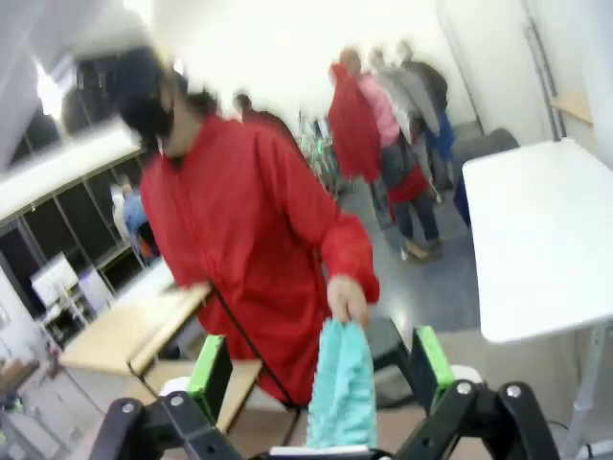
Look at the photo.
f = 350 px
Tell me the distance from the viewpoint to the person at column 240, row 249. around 0.7 meters
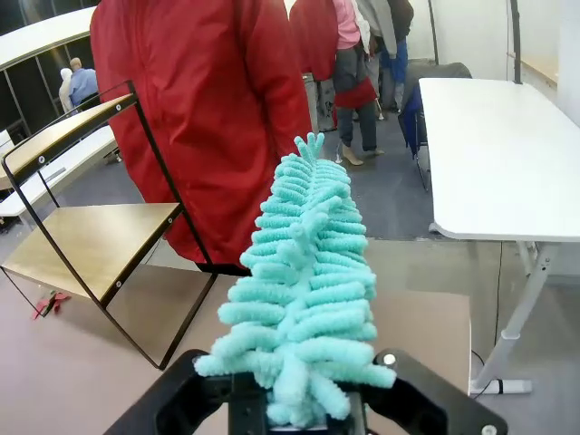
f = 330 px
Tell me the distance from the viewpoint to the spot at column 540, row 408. around 0.8 meters
